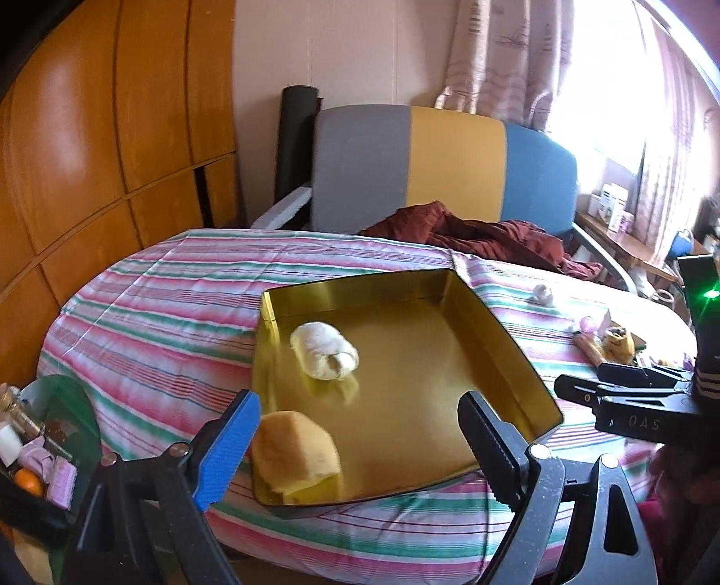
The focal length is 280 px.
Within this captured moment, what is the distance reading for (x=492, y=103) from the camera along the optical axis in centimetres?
83.4

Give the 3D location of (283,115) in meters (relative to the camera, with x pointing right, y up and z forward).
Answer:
(-0.328, 0.869, 0.944)

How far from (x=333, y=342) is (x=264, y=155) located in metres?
1.33

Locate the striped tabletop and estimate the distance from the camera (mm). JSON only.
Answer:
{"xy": [158, 315], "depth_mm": 388}

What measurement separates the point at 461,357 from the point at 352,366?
141 mm

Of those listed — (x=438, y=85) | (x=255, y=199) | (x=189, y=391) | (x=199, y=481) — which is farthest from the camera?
(x=255, y=199)

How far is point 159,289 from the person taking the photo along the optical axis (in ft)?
1.48

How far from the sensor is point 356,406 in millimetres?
275

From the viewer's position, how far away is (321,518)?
18.3 cm

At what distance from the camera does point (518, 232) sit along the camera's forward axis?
2.041 feet

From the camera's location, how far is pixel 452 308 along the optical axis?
392 millimetres

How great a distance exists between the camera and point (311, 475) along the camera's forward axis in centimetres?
15.4

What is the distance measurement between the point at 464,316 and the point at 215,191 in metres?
1.20

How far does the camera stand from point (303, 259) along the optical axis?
516mm

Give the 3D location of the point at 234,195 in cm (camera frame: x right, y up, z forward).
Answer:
(-63.9, 61.6, 122.8)

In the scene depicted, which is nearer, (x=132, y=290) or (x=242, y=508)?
(x=242, y=508)

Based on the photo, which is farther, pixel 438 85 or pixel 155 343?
pixel 438 85

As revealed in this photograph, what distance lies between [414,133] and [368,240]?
0.62 meters
